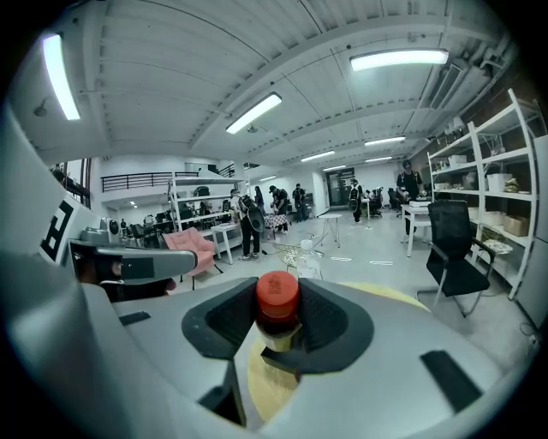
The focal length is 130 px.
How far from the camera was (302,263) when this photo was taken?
0.340 meters

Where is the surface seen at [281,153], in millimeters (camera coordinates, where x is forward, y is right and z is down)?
(4775, 161, -2417)

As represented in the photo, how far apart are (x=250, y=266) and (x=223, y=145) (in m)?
3.400

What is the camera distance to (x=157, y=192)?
6.701 m

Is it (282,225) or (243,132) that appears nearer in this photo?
(243,132)

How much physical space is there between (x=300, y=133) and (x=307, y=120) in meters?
0.442

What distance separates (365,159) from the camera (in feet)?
15.333

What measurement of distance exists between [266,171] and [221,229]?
4.084 meters

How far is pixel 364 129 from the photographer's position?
115.74 inches

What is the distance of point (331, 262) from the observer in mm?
2080

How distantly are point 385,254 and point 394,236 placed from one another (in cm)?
100.7

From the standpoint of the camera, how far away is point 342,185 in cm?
528.5

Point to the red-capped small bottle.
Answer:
(277,294)

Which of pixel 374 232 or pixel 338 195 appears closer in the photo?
pixel 374 232

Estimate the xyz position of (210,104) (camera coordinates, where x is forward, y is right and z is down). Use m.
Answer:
(1.665, -1.154, -1.921)

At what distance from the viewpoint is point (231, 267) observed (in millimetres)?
2391

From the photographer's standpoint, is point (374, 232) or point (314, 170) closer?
point (374, 232)

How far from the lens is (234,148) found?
3781 millimetres
